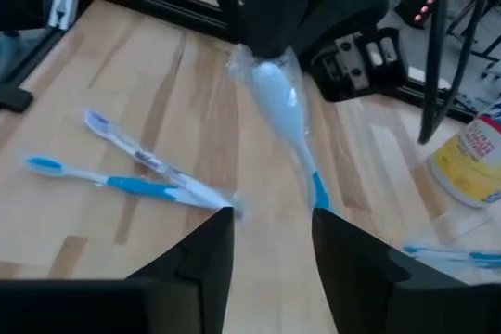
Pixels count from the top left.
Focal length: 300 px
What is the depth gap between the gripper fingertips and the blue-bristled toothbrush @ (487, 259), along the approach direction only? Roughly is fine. 11 cm or so.
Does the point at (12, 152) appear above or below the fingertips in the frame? In the frame, the point at (12, 152) is above the fingertips.
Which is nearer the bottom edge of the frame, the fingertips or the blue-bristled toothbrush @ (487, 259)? The blue-bristled toothbrush @ (487, 259) is closer to the bottom edge than the fingertips.
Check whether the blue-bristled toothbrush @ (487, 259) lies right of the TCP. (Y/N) Y
